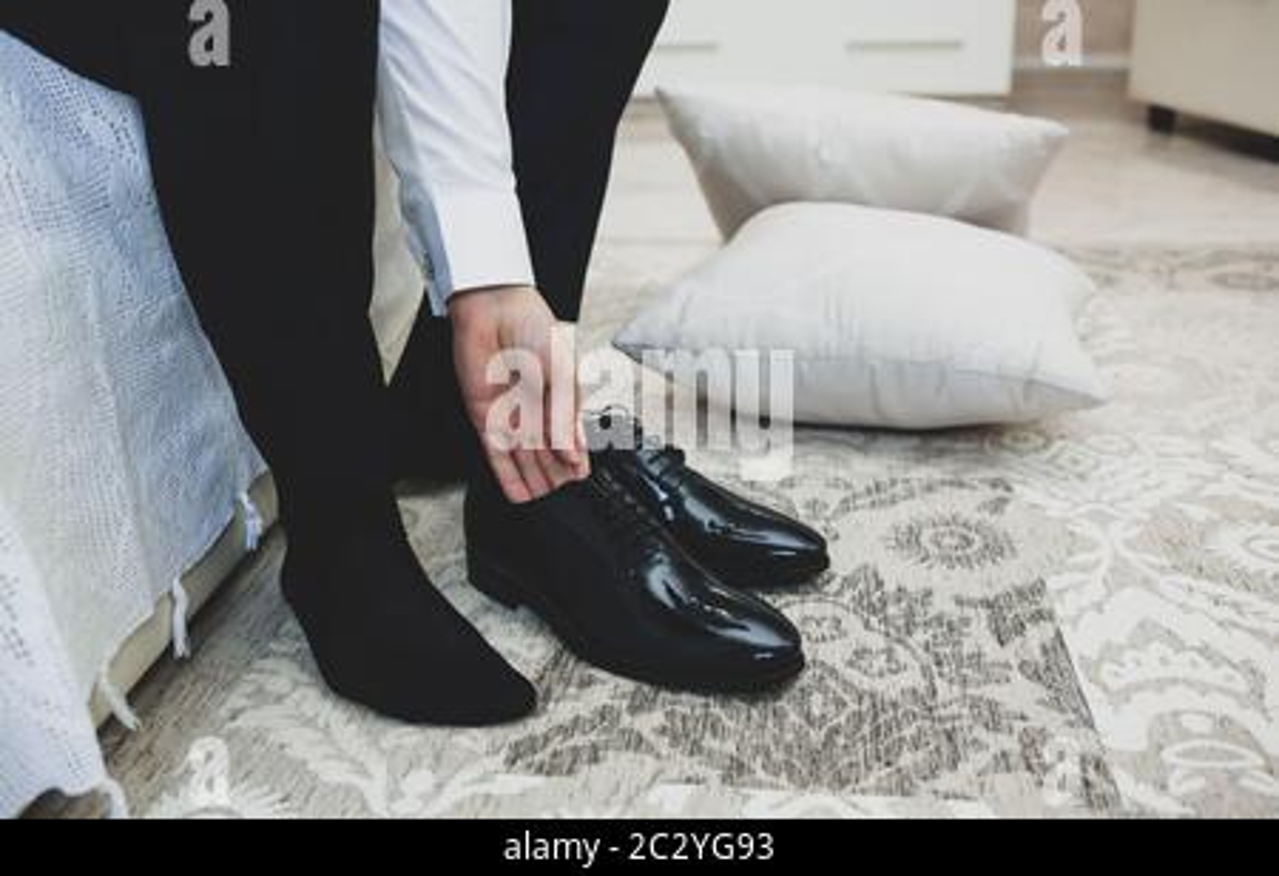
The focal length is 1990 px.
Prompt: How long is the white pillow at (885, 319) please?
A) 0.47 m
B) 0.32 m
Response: A

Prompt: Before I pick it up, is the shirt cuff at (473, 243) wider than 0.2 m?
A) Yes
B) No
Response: B

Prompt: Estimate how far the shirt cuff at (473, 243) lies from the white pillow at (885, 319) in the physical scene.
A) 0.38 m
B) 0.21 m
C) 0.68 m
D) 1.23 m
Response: C

